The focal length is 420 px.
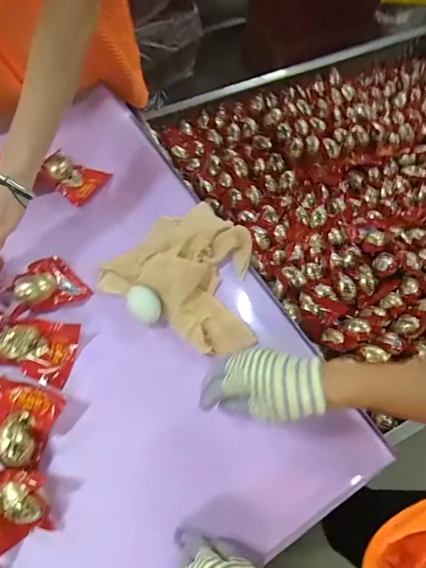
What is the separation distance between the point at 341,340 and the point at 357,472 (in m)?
0.273

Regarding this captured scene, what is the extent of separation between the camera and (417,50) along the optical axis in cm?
122.2

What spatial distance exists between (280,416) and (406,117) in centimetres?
98.7

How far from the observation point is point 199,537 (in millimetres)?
497

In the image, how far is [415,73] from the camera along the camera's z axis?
3.994ft

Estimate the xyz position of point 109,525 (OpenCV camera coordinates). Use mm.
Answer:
(-125, 289, 504)

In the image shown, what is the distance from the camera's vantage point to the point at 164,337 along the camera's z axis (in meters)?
0.625

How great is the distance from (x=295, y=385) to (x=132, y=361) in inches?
10.17

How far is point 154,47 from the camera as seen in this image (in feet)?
5.123

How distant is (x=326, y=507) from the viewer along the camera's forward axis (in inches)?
20.45

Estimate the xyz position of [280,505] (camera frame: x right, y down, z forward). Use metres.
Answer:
(0.081, 0.269, 0.521)

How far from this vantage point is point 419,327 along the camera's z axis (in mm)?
785

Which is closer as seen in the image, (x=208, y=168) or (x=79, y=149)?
(x=79, y=149)

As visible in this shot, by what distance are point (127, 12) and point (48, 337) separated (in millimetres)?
672

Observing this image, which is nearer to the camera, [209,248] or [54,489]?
[54,489]

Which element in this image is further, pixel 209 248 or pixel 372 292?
pixel 372 292

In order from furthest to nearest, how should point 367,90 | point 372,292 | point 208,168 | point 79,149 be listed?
1. point 367,90
2. point 208,168
3. point 372,292
4. point 79,149

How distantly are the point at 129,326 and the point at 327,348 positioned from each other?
353 millimetres

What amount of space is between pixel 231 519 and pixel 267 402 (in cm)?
18.2

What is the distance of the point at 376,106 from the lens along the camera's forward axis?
1141 mm

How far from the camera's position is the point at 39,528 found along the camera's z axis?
0.483 meters

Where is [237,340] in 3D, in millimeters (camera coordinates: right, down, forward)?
(33, 79, 598)

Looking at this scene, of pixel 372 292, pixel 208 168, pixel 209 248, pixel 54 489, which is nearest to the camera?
pixel 54 489
